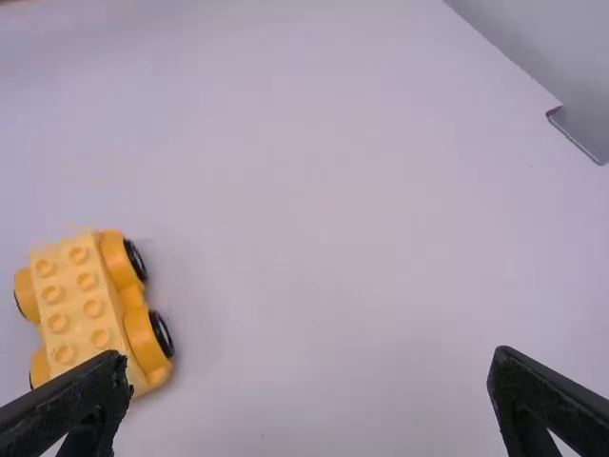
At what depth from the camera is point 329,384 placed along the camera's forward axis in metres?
0.206

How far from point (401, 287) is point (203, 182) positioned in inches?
6.02

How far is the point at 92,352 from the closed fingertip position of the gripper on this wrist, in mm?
122

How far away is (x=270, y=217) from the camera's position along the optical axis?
25.5cm

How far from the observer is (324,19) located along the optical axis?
37.1 cm

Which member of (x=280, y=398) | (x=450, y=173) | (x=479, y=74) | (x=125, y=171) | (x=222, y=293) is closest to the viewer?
(x=280, y=398)

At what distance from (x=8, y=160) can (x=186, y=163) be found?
12.4 centimetres

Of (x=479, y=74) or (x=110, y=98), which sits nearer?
(x=110, y=98)

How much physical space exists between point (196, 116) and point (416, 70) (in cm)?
20.4

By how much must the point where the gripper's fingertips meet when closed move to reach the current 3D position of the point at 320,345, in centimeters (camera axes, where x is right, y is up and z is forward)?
(0.8, -3.0, 12.1)

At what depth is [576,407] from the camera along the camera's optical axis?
0.213 ft

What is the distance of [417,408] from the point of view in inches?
8.00

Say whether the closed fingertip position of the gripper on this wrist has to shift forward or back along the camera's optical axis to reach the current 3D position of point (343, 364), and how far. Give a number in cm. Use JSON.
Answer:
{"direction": "forward", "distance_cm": 11.7}

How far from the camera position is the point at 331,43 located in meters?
0.353

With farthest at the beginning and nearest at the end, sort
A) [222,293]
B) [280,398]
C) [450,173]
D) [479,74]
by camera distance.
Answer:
[479,74] → [450,173] → [222,293] → [280,398]

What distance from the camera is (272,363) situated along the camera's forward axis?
0.209 metres

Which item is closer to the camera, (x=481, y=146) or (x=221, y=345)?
(x=221, y=345)

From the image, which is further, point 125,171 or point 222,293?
point 125,171

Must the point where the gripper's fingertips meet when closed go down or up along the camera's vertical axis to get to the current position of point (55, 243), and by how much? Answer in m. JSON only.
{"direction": "up", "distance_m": 0.029}

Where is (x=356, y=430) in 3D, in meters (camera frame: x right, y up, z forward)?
(0.027, -0.104, 0.196)

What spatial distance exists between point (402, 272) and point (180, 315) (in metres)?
0.140

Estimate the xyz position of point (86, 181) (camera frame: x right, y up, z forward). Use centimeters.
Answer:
(-15.2, 3.6, 25.7)

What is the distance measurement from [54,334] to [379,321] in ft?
0.554

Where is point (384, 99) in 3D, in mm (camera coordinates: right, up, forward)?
(68, 115, 321)

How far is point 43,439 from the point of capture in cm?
6.7

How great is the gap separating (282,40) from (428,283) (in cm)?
26.0

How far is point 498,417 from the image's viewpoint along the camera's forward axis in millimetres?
92
